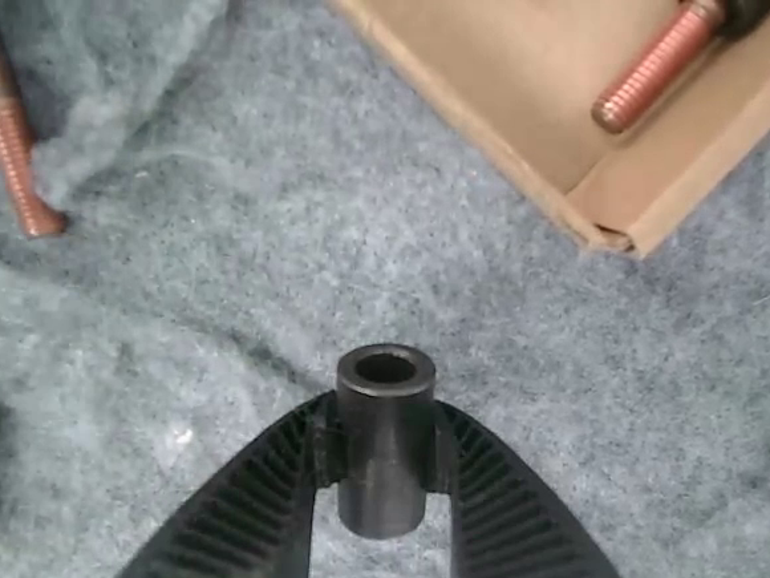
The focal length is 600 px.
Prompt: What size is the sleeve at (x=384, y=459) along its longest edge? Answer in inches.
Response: 1.5

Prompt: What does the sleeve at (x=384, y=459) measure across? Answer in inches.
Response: 1.1

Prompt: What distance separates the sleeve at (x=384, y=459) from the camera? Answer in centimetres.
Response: 11.4

